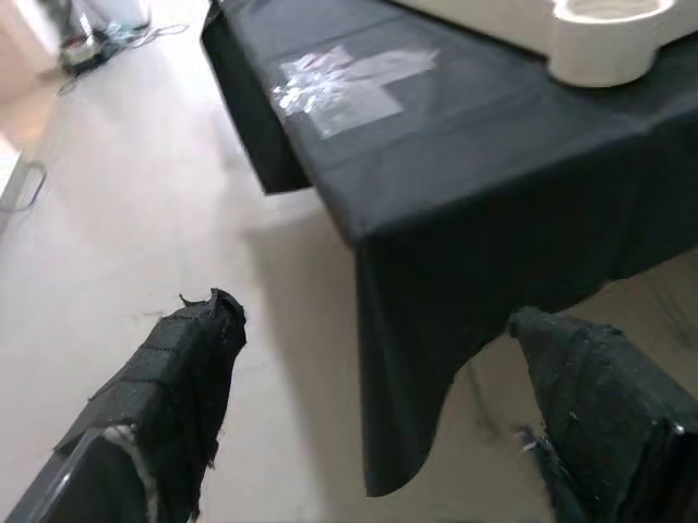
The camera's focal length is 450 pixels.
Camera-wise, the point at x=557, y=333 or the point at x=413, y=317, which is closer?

point at x=557, y=333

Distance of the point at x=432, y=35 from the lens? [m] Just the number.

0.366

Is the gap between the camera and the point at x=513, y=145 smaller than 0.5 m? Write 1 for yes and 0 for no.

1

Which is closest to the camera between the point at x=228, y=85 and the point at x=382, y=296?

point at x=382, y=296

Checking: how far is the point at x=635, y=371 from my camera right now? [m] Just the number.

0.069

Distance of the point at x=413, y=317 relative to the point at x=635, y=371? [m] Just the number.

0.170

